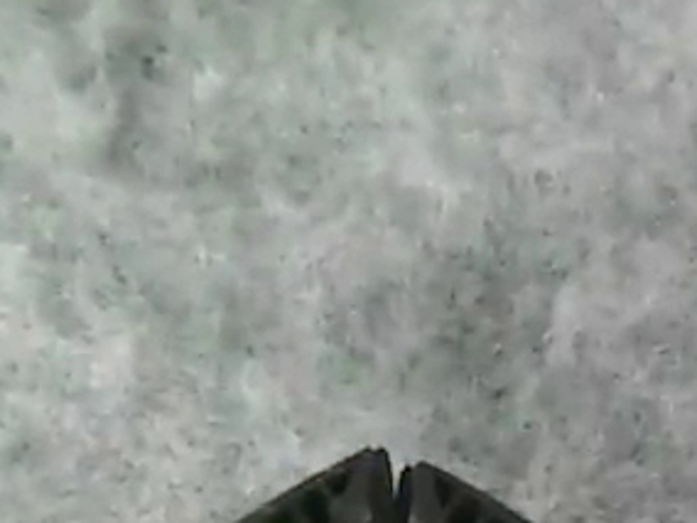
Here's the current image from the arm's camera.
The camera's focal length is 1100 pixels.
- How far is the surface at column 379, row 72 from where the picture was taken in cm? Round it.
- 13 cm
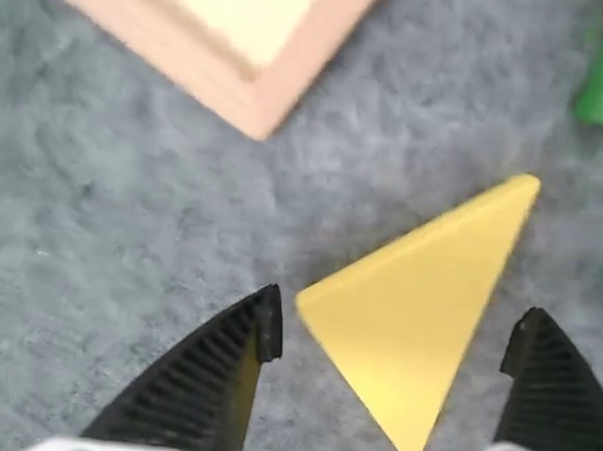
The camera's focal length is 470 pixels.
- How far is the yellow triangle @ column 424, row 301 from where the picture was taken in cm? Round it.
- 13 cm
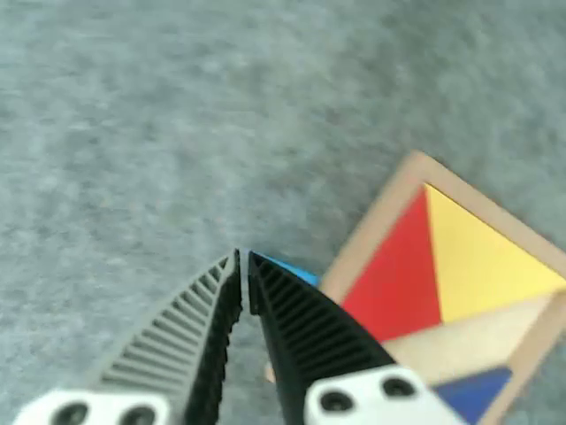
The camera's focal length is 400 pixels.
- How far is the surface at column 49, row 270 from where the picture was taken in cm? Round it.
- 16 cm
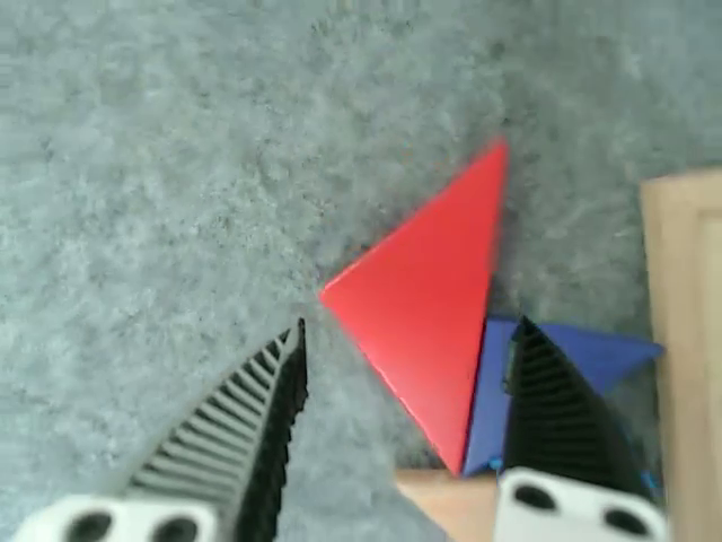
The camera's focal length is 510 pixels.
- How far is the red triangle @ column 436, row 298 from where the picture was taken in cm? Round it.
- 15 cm
